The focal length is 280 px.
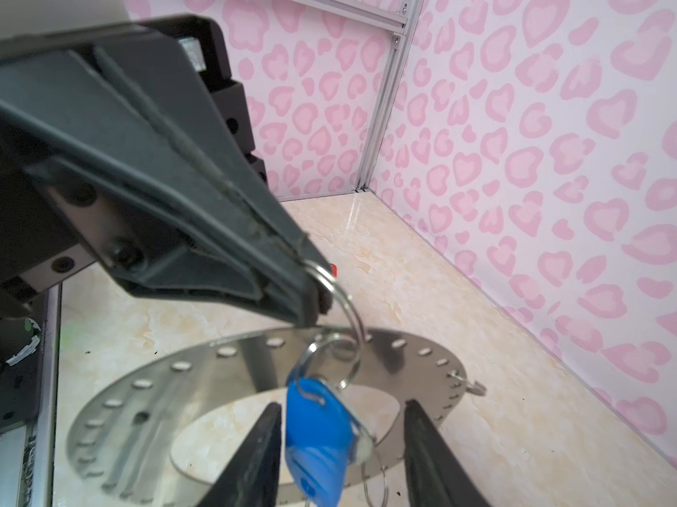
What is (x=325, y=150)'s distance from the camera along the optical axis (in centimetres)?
80.8

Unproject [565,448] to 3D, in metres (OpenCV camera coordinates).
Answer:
(0.330, 0.265, 0.407)

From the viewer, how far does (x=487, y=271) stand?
0.649 metres

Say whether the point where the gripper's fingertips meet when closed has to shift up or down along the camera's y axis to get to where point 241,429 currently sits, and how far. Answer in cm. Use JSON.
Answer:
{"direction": "down", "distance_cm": 14.6}

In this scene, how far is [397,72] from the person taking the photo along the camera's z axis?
74.5 centimetres

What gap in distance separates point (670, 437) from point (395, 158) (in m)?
0.746

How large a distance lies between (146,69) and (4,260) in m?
0.064

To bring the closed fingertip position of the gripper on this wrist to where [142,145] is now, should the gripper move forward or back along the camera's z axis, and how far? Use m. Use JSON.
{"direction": "back", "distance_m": 0.035}

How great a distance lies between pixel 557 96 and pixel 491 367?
1.510 feet

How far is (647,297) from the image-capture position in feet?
1.451

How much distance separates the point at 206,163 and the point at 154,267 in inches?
1.88

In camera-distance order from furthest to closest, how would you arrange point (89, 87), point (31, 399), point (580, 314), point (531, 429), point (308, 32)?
point (308, 32) → point (580, 314) → point (531, 429) → point (31, 399) → point (89, 87)

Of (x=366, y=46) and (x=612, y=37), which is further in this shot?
(x=366, y=46)

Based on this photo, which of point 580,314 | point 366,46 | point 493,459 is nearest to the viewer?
point 493,459

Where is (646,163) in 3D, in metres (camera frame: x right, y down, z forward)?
(0.462, -0.126, 0.421)

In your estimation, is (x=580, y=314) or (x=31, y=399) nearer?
(x=31, y=399)

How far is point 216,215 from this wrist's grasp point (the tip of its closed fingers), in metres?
0.073

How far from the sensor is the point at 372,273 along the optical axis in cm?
59.5

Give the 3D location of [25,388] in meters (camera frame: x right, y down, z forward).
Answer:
(-0.342, 0.139, 0.313)

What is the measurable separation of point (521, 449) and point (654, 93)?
0.514 m

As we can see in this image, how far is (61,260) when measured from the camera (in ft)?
0.309

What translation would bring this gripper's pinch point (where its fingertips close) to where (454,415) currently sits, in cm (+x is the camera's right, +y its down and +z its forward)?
(16.8, 16.9, 31.4)

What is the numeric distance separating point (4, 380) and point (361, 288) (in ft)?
1.579

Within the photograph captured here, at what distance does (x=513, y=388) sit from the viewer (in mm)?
464

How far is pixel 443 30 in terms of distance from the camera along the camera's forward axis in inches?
25.38

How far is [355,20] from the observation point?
2.127 ft

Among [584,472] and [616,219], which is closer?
[584,472]
